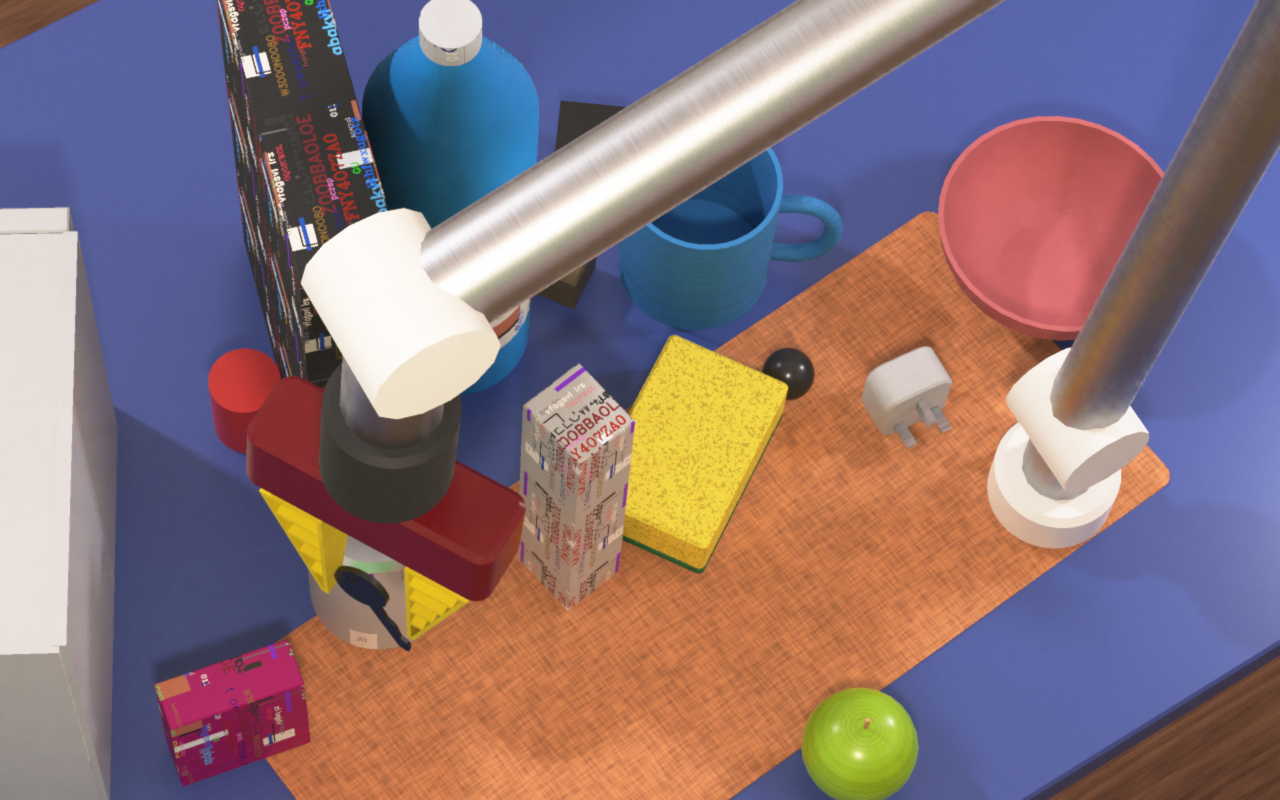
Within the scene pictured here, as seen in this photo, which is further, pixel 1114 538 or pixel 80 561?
pixel 1114 538

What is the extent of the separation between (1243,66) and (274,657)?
569mm

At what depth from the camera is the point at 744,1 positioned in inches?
77.32

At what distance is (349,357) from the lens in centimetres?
120.9

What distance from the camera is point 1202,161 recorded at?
1515mm

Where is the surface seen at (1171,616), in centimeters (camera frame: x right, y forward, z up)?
(28.8, 180.1, -11.7)

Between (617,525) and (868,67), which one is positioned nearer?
(868,67)

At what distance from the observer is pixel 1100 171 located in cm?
189.0

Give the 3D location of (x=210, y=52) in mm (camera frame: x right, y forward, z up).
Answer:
(-249, 1929, 202)

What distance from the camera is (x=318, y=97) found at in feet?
5.200

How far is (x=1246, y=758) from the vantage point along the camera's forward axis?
273.8 centimetres

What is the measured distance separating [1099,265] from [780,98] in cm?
71.7

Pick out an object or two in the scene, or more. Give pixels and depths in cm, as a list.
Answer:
- ball (791, 371): 182.2 cm
- box (234, 712): 166.5 cm

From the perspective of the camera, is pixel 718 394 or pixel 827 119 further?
pixel 827 119

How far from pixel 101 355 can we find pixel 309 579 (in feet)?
0.524

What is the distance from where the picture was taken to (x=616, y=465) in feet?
5.443

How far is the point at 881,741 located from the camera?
1701 mm

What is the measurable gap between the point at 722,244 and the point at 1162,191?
30.3 cm
